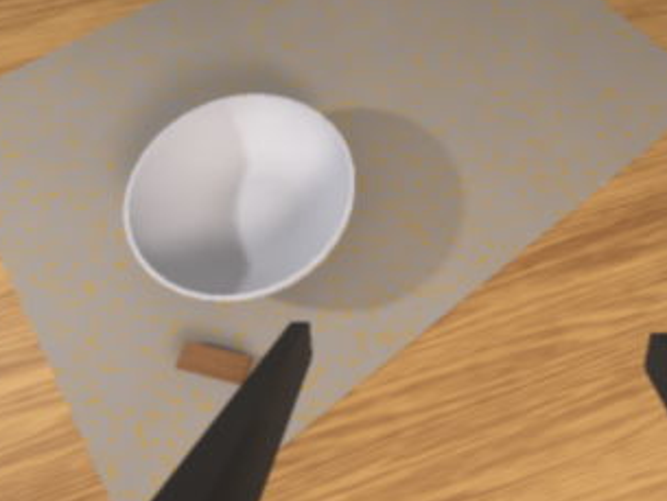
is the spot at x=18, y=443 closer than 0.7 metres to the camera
Yes
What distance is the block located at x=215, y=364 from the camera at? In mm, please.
326 millimetres
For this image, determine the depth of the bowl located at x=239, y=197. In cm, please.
36.8 centimetres
